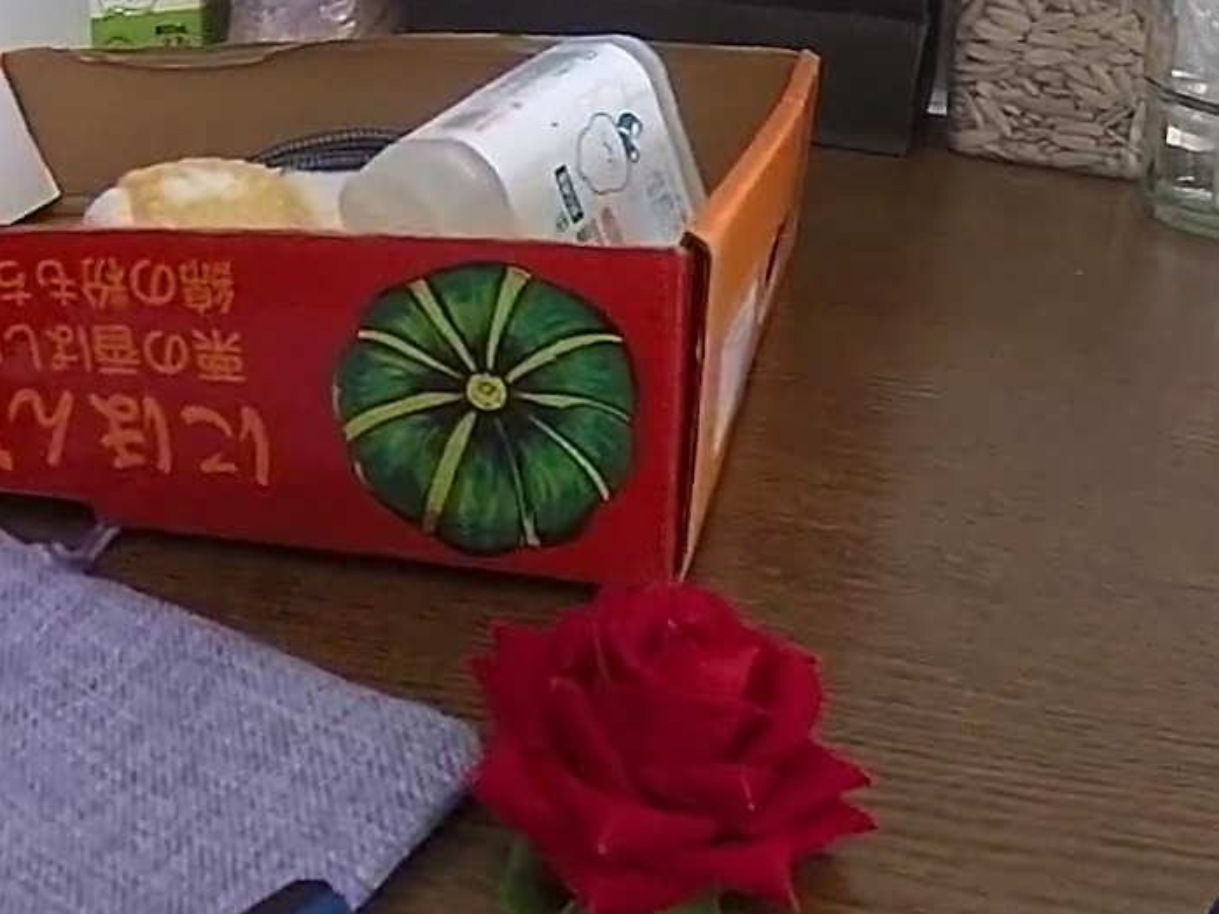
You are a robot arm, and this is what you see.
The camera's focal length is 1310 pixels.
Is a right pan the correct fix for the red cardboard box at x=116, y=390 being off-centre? No
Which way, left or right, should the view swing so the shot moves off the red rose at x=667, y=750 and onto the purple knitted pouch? Left
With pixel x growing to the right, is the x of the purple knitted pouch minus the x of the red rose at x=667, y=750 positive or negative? Negative
